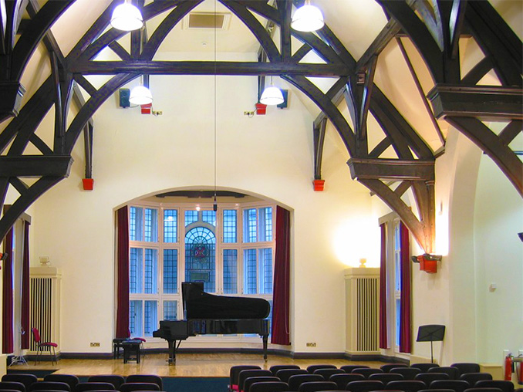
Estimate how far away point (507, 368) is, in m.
9.46
